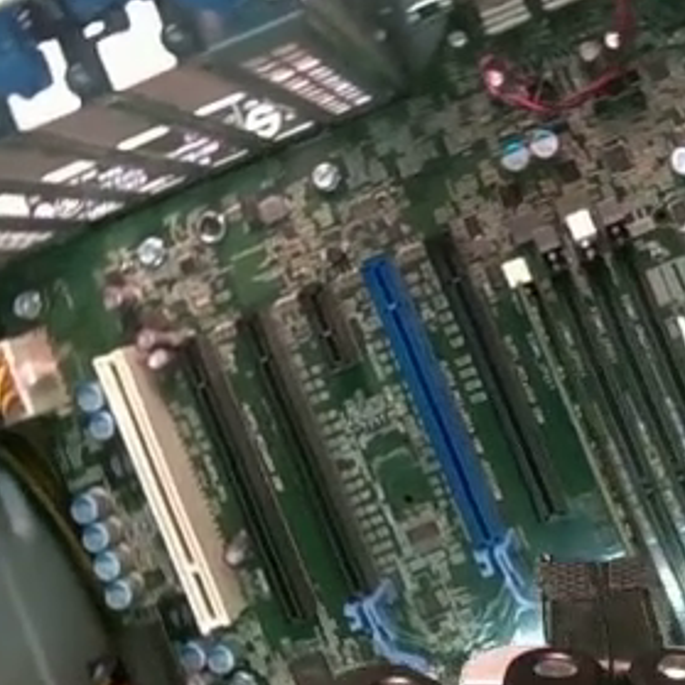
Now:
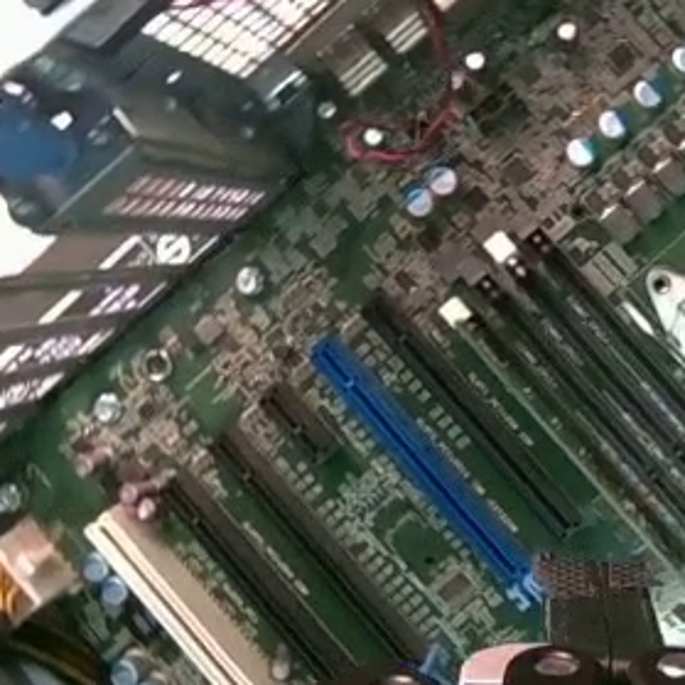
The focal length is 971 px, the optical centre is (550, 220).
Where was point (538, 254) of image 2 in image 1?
[612, 244]
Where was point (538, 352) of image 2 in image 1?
[579, 337]
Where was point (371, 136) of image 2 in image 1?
[494, 78]
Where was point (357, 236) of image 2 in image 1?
[443, 169]
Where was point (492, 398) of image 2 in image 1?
[519, 366]
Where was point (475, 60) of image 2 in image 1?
[612, 39]
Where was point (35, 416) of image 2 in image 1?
[80, 235]
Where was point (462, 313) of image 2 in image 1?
[524, 275]
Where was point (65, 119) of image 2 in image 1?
out of view
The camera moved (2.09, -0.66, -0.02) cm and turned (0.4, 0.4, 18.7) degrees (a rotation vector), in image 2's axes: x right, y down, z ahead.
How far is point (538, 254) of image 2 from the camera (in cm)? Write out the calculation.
In image 1: (612, 244)
Lens distortion: small
Without the rotation = (612, 244) rotated by (-0.4, -0.4, -18.7) degrees = (611, 231)
Shift in x = 611 − 538 = 73 px
Pixels from centre = 611 − 550 = 61 px
Depth = (focal length × move right − pixels from centre × move ahead) ÷ shift = (971 × 2.09 − 61 × (-0.02)) ÷ 73 = (2029.39 − (-1.22)) ÷ 73 = 2030.61 ÷ 73 = 27.8 cm
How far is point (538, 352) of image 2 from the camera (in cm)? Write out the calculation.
In image 1: (579, 337)
Lens distortion: small
Without the rotation = (579, 337) rotated by (-0.4, -0.4, -18.7) degrees = (609, 329)
Shift in x = 609 − 538 = 71 px
Pixels from centre = 609 − 550 = 59 px
Depth = (focal length × move right − pixels from centre × move ahead) ÷ shift = (971 × 2.09 − 59 × (-0.02)) ÷ 71 = (2029.39 − (-1.18)) ÷ 71 = 2030.57 ÷ 71 = 28.6 cm
